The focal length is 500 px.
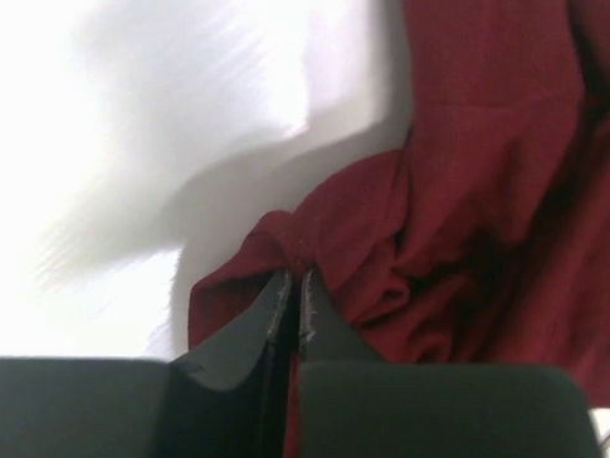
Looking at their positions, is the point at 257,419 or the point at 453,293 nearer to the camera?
the point at 257,419

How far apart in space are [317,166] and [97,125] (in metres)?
0.070

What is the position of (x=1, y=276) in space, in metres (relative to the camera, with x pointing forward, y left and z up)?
(0.138, 0.084, -0.013)

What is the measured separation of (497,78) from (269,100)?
0.072 meters

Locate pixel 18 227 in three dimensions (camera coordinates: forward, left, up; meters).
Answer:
(0.135, 0.078, 0.001)

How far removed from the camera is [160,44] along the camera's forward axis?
5.26 inches

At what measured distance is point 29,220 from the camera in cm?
13.6

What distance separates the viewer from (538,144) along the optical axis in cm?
16.9

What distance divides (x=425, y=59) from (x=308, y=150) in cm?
4.7

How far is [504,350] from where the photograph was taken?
178 millimetres

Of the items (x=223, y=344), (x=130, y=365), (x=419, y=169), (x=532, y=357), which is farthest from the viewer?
(x=532, y=357)

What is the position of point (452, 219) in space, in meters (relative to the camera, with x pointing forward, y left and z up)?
(0.182, -0.055, 0.004)

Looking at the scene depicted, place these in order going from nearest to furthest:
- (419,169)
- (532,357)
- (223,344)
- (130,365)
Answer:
1. (130,365)
2. (223,344)
3. (419,169)
4. (532,357)

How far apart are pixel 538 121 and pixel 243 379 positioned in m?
0.144

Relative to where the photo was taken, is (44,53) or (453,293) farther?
(453,293)

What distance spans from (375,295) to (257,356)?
0.096 metres

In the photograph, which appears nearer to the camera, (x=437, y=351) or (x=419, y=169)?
(x=419, y=169)

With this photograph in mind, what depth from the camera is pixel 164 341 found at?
0.550ft

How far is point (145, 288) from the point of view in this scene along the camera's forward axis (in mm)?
158

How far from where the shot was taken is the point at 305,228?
0.495ft

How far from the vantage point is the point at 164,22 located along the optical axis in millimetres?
132

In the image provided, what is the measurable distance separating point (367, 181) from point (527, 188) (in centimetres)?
6.3

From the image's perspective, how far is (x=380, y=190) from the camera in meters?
0.155
